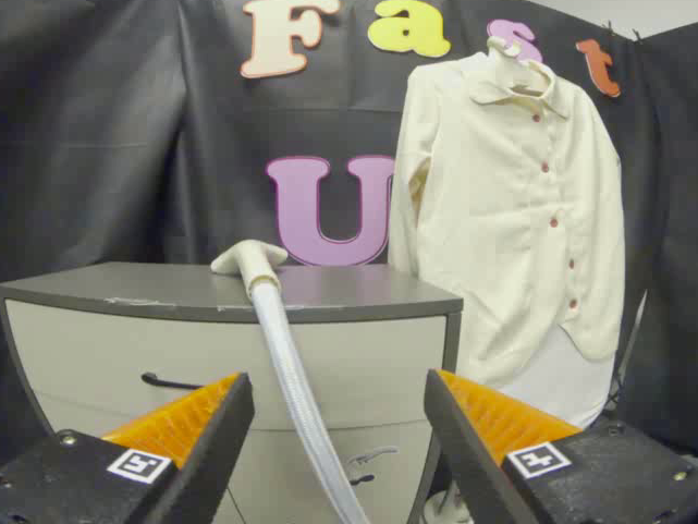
Query: Taking pixel 98,352 as the closer one, how much farther is pixel 433,148?
Result: Approx. 17.4 cm
Query: farther from camera: pixel 374,330 than pixel 445,268? True or false?
Result: False
Query: How long would a straight line from pixel 374,330 to pixel 540,21 be?
Result: Approx. 125.3 cm
Query: So how far is pixel 98,352 from pixel 445,268?
Result: Approx. 44.2 cm
